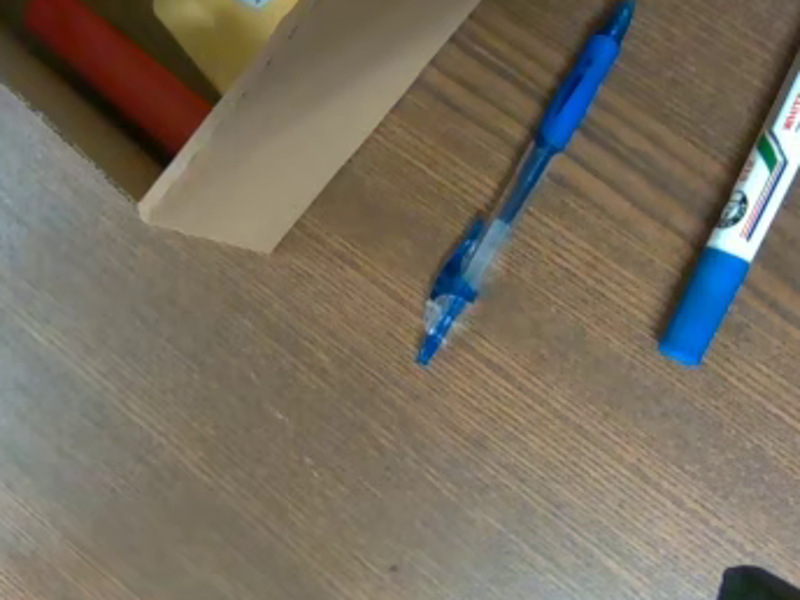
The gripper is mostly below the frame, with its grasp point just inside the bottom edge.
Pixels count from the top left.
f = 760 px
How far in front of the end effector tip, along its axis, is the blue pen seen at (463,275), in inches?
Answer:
That'd be 7.1 inches.
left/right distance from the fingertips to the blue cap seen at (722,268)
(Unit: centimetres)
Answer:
Close to 11.8 centimetres right.
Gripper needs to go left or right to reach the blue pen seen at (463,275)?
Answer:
I'm going with right.
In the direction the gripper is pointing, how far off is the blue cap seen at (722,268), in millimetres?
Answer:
The blue cap seen at (722,268): 159 millimetres.
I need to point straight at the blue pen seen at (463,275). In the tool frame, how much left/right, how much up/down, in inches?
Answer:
The gripper should go 1.5 inches right and 1.0 inches down.
